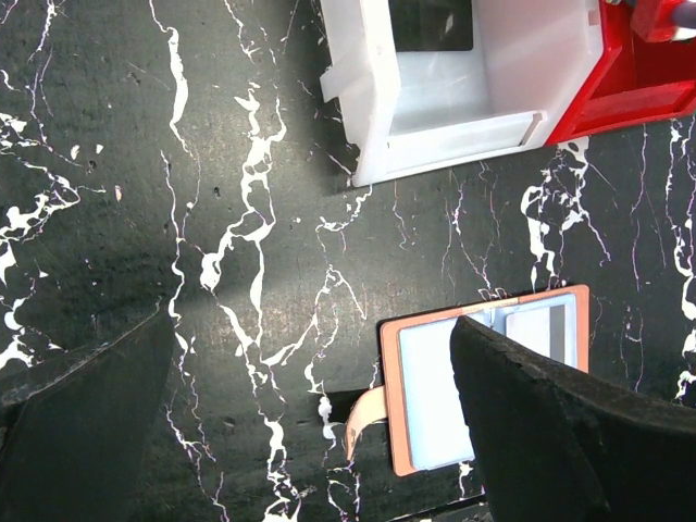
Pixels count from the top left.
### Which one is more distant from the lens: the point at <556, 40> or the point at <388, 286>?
I think the point at <388, 286>.

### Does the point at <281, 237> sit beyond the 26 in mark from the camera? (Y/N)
N.

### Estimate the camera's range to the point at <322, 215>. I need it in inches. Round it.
Around 11 in.

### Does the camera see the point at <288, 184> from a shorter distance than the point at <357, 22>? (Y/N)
N.

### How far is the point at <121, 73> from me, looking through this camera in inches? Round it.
The camera is 9 in from the point at <121, 73>.

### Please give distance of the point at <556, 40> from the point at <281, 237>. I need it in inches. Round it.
Close to 7 in.

